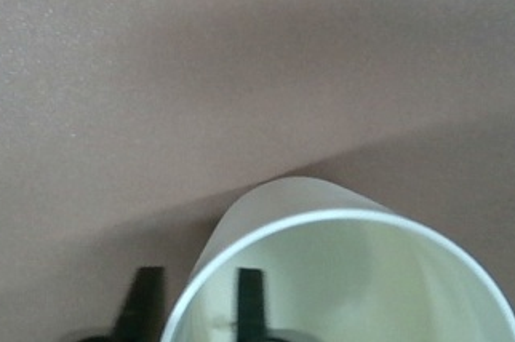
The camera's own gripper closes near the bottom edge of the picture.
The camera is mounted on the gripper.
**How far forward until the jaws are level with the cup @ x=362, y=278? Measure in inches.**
about 1.5 inches

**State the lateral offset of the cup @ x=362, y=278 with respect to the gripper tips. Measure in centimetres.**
right: 5.1 centimetres

